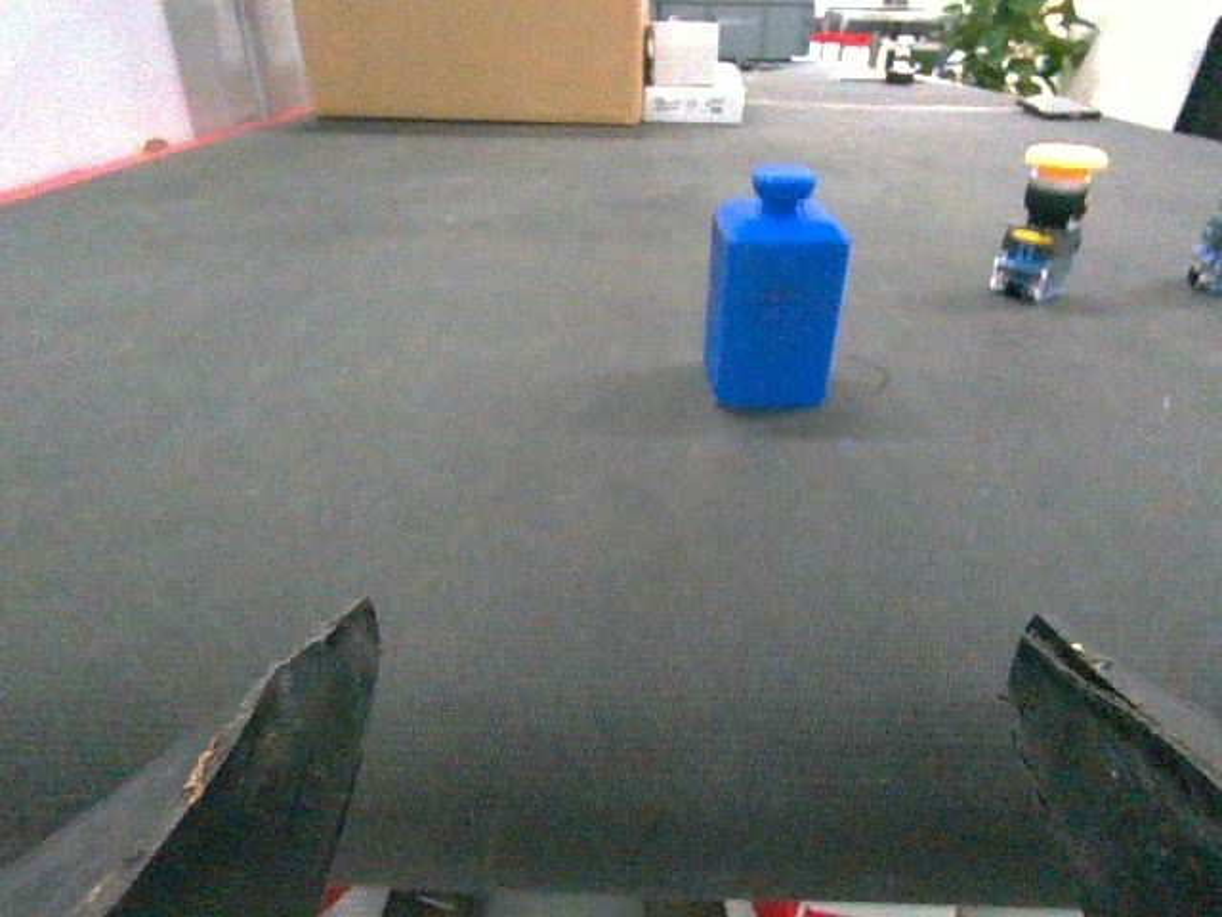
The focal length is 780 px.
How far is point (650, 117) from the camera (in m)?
1.11
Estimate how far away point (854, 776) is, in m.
0.19
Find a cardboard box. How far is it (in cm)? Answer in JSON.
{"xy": [715, 104], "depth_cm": 109.0}
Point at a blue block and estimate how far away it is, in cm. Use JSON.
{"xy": [778, 258], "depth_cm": 28.9}
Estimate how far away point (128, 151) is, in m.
0.83
